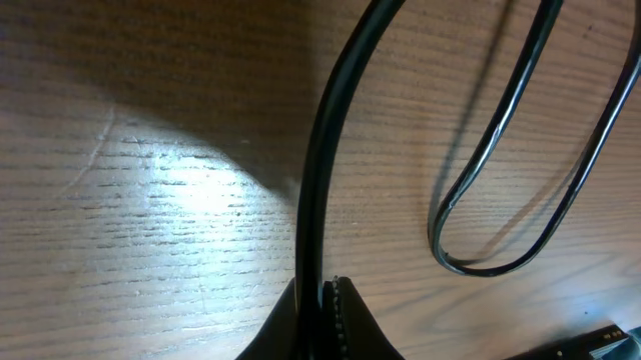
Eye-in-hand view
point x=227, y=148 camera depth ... 89 millimeters.
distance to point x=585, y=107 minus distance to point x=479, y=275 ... -62 millimeters.
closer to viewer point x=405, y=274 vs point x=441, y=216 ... Point x=441, y=216.
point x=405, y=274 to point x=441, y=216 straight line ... 42 millimeters.
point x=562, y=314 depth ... 337 millimeters.
